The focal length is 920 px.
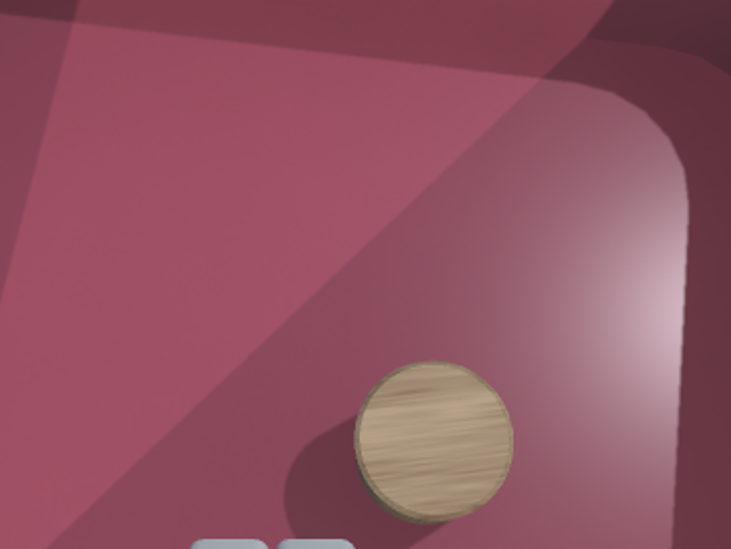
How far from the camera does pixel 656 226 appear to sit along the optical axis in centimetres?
16.5

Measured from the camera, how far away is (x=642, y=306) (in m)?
0.16

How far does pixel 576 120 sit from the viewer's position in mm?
171

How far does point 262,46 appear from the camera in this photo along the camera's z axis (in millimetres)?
175

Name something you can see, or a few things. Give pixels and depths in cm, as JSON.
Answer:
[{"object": "tray", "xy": [272, 194], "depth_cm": 16.7}, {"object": "cylinder", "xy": [432, 442], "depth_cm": 13.0}]

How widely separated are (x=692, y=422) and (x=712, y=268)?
0.03 m

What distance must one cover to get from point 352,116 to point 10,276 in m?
0.07

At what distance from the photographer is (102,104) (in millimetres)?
172

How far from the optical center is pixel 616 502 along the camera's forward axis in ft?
0.50

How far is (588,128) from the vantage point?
0.17 m

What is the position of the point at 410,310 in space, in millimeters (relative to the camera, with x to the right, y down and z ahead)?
(8, 6, 161)

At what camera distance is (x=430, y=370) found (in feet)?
0.44

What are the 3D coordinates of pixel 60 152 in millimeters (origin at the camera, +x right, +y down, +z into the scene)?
(-56, -23, 169)
